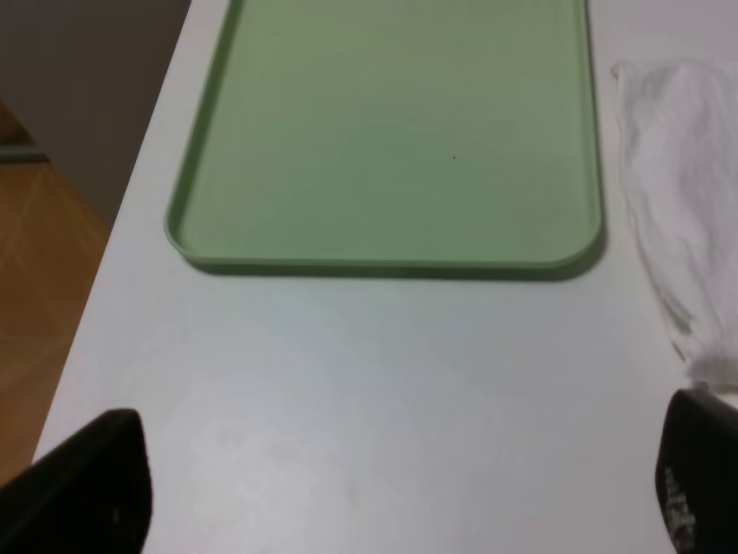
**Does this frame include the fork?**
no

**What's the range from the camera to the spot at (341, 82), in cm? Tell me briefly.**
The spot at (341, 82) sits about 47.4 cm away.

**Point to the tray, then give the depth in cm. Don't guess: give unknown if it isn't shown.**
(392, 139), 44.3 cm

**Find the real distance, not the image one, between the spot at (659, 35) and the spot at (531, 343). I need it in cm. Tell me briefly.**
Around 23.8 cm.

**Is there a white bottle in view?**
no

